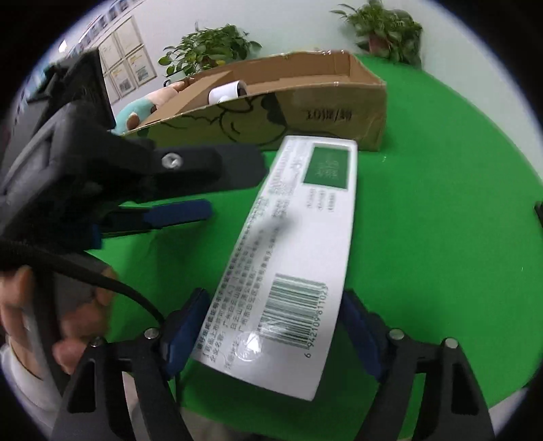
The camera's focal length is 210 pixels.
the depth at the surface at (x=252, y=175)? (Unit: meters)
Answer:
0.089 m
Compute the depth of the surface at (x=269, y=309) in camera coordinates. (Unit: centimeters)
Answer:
10.1 cm
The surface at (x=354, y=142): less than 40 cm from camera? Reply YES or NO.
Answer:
YES
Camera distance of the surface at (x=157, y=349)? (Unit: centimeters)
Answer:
6.8 cm
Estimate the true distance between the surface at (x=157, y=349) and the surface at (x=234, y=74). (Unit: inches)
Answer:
24.1 in
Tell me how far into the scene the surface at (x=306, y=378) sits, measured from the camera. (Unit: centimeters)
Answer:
8.0 cm
